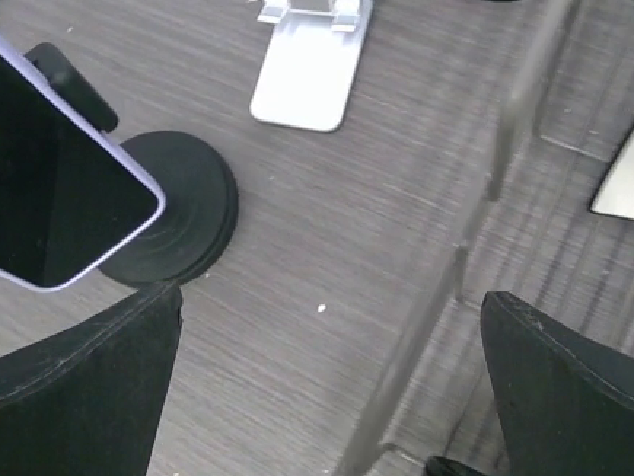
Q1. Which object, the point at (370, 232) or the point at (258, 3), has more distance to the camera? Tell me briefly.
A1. The point at (258, 3).

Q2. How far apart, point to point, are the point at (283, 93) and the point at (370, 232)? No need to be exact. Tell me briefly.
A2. They're about 116 mm apart.

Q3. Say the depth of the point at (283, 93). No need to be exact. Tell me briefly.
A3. Looks like 395 mm.

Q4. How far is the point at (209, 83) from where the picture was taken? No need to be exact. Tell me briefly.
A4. Depth: 417 mm.

